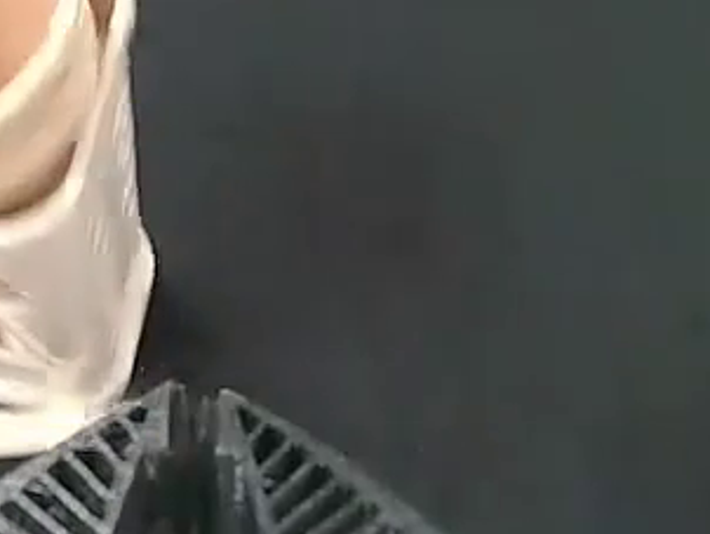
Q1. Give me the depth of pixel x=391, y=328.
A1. The camera is 15in from pixel x=391, y=328.

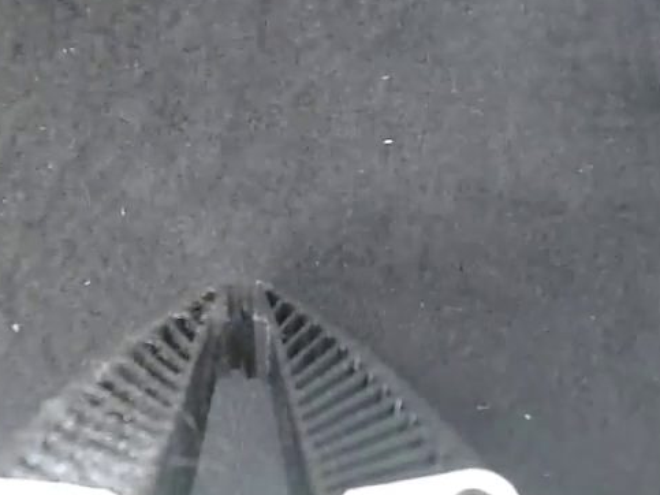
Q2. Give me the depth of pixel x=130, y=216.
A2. The camera is 5in from pixel x=130, y=216.

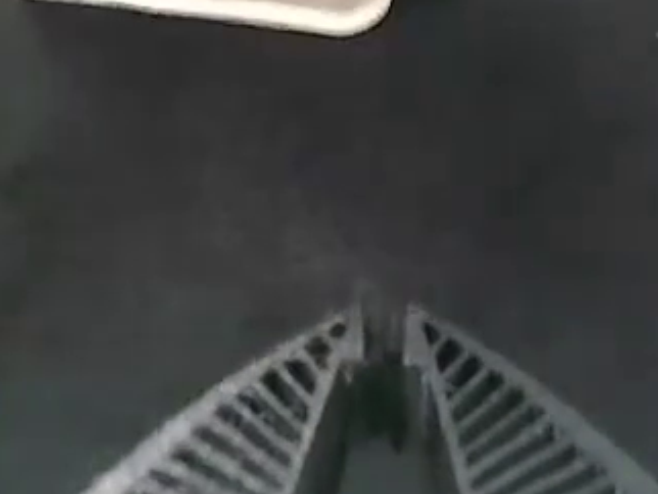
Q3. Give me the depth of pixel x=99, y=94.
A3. The camera is 12in from pixel x=99, y=94.

